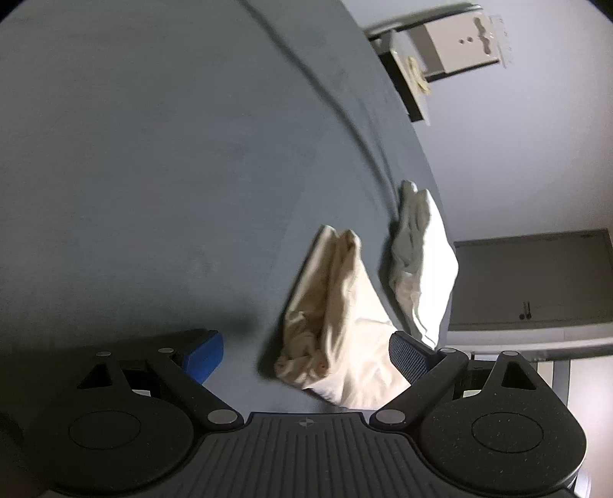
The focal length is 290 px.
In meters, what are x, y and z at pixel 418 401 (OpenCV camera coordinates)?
(0.030, 0.035, 0.068)

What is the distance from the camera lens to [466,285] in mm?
2529

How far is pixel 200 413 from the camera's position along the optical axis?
6.3 cm

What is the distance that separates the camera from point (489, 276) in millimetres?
2429

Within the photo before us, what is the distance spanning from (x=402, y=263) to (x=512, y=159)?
2075mm

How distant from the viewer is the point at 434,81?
1317 millimetres

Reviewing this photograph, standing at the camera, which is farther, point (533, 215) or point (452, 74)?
point (533, 215)

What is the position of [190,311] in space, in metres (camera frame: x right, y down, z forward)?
(-0.060, 0.021, 0.141)

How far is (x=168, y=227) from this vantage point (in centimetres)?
13.2

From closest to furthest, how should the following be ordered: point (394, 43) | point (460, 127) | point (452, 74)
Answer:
point (394, 43)
point (452, 74)
point (460, 127)

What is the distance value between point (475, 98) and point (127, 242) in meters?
1.965

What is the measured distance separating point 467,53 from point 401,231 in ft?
4.869

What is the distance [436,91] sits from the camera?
1.380m

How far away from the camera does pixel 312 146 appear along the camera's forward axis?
0.235 meters

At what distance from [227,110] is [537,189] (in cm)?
262.9

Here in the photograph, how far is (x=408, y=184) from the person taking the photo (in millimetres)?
416

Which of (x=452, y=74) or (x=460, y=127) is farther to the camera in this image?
(x=460, y=127)

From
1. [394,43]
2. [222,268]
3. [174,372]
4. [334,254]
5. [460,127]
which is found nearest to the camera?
[174,372]

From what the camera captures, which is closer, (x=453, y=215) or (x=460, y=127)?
(x=460, y=127)

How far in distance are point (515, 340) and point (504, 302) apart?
391mm

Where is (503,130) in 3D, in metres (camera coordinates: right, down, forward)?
(1.337, -0.959, 1.450)

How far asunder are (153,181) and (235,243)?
0.062 meters

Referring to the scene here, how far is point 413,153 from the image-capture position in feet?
1.680
